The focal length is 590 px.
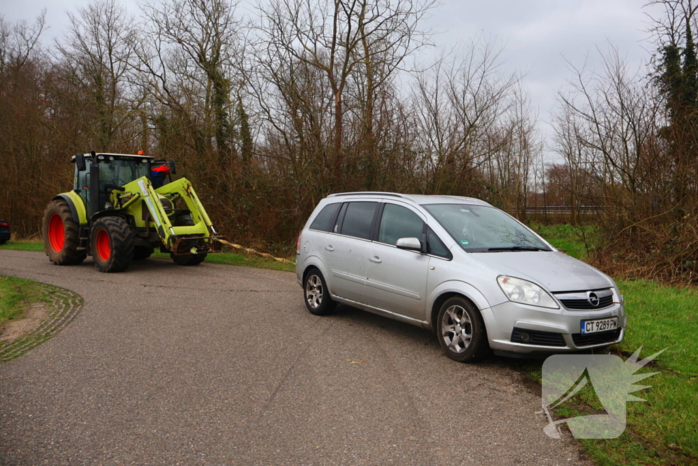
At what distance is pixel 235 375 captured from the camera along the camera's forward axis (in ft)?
18.4

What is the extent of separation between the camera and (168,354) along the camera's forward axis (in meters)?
6.36

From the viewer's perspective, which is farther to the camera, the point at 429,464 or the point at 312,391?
the point at 312,391

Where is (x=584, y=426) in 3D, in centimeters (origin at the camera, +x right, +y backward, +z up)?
(172, -428, -141)

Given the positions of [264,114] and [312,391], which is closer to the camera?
[312,391]

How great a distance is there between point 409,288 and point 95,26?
29946mm

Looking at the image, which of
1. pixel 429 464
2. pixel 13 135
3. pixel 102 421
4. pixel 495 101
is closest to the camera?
pixel 429 464

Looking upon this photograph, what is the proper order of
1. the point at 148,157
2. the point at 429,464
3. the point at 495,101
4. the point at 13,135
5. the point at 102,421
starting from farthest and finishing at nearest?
the point at 13,135 → the point at 495,101 → the point at 148,157 → the point at 102,421 → the point at 429,464

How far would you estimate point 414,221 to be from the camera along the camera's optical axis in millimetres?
6953

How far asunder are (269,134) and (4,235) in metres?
12.6

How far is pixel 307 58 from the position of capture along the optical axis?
17.1 metres

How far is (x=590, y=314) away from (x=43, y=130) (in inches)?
1068

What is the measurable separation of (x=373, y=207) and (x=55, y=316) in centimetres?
484

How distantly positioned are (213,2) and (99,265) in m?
11.8

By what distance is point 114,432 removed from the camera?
13.9ft

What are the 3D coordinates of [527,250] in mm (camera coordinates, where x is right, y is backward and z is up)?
(1994, -6562, -191)

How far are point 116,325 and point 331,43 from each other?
11.3 m

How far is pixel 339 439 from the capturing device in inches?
162

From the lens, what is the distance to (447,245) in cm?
635

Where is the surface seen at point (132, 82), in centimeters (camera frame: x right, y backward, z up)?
(-846, -2294, 586)

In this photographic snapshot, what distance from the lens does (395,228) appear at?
7.18m

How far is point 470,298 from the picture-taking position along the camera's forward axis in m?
5.79
